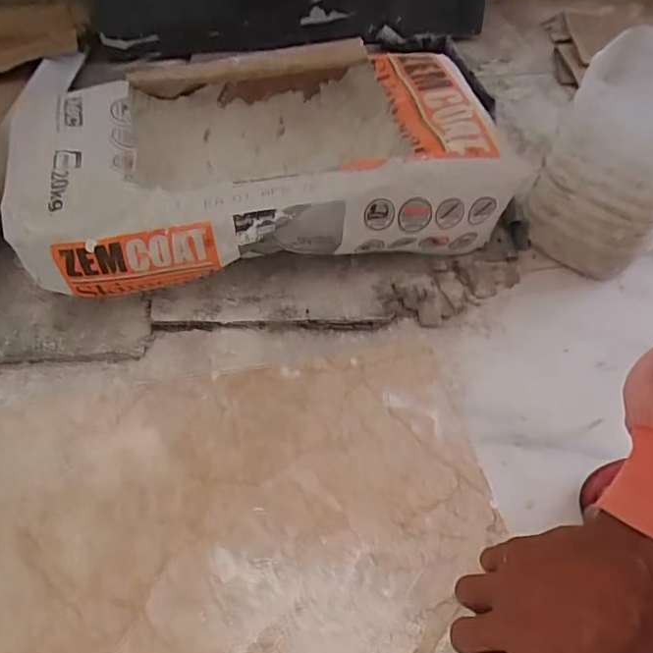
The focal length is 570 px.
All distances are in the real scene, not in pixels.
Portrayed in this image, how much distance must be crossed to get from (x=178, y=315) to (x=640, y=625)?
0.432 meters

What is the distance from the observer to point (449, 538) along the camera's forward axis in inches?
17.46

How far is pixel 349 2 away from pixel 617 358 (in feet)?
2.024

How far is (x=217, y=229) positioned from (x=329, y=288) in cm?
14.5

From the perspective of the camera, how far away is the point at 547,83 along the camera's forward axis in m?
0.864

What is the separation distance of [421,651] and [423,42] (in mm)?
801

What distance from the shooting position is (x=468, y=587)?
0.359 m

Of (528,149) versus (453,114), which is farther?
(528,149)

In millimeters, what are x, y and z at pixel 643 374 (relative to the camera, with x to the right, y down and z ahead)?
(185, 28, 338)

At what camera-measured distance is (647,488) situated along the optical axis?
298mm

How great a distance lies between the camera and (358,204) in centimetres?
51.8

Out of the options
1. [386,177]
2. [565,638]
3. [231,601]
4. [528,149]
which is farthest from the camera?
[528,149]

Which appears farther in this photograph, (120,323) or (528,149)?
(528,149)

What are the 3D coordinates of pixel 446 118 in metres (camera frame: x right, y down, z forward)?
(0.120, -0.210, 0.581)

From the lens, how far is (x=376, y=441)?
1.606 feet

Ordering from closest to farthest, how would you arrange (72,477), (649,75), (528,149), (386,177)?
(72,477)
(386,177)
(649,75)
(528,149)

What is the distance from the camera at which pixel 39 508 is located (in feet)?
1.462

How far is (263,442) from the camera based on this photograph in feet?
1.597

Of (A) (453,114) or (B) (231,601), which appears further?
(A) (453,114)

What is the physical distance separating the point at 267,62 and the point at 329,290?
268 mm

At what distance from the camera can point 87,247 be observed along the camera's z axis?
48.3 cm

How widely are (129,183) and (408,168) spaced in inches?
10.10

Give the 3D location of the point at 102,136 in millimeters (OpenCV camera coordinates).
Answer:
(-226, -191, 567)
